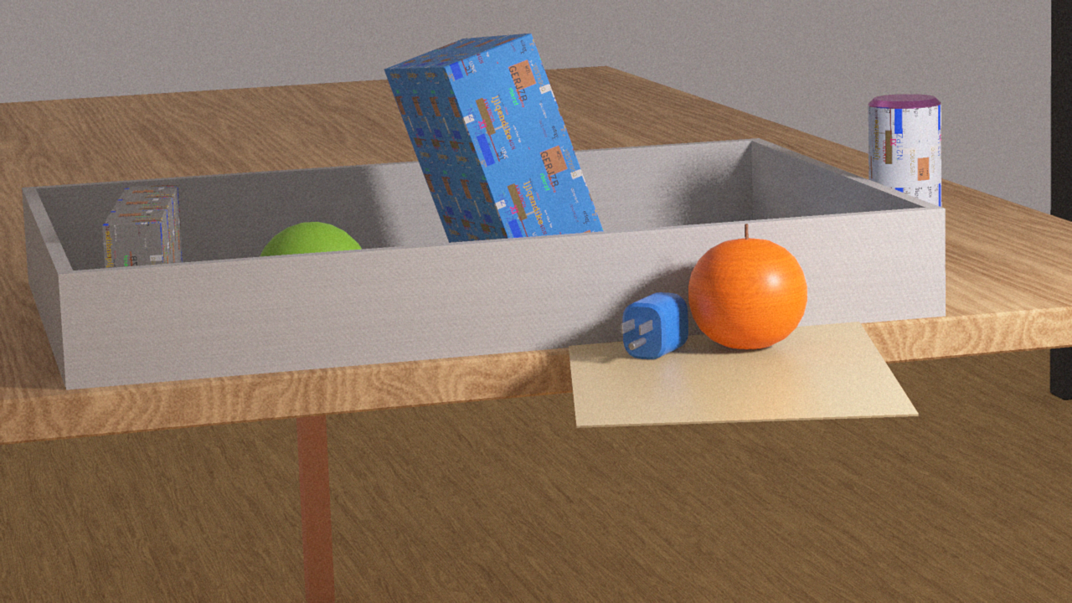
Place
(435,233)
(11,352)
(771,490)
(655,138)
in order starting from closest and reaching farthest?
(11,352) → (435,233) → (655,138) → (771,490)

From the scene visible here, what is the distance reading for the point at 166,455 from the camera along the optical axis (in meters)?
4.827

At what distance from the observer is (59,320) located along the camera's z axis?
68.40 inches

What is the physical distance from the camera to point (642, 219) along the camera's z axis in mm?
2212

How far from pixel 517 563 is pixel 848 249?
7.563ft

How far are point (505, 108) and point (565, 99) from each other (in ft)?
4.456

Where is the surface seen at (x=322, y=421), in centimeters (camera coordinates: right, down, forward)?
(-30.5, 17.1, 385.5)

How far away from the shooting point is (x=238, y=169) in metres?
2.692

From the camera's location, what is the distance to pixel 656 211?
221.3 centimetres

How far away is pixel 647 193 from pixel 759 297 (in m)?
0.483

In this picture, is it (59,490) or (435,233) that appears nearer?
(435,233)

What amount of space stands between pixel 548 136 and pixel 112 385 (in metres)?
0.341

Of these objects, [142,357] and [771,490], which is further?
[771,490]

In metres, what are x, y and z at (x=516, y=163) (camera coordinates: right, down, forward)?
(-0.013, -0.093, 1.833)

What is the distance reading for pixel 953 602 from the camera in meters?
3.830

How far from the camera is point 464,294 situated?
1.781 meters

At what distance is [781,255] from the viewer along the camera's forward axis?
1.754 m
